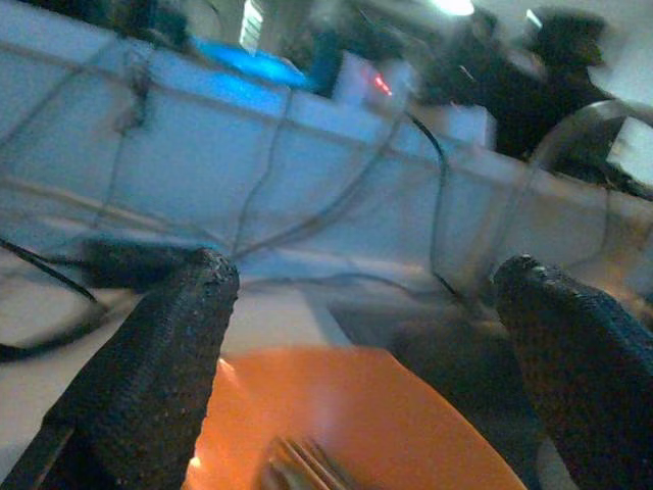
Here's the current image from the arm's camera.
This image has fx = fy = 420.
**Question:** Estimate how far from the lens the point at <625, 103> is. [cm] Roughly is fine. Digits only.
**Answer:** 53

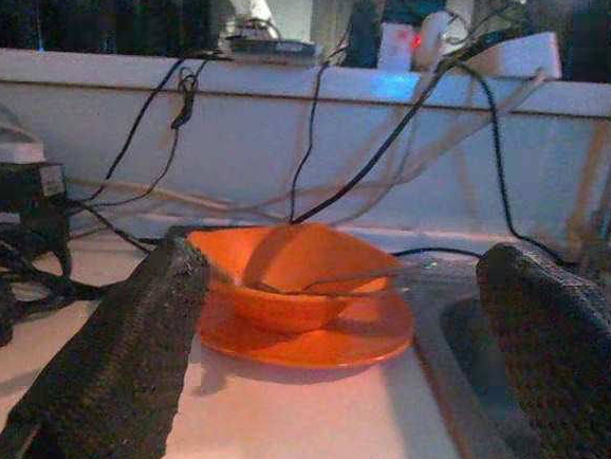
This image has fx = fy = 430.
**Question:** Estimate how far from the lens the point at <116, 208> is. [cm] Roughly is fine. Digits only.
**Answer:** 57

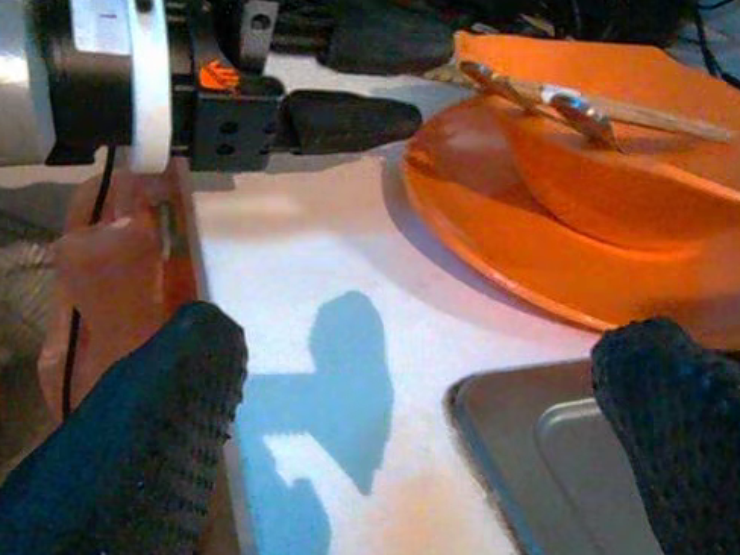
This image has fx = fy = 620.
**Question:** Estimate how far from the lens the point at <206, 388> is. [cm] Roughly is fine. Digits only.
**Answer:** 9

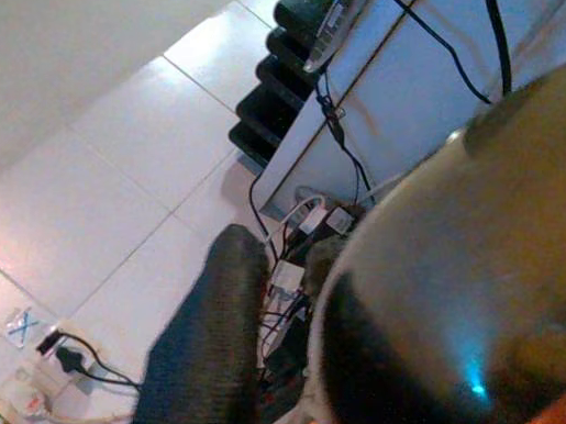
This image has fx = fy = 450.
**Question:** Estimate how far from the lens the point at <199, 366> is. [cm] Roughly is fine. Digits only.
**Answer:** 6

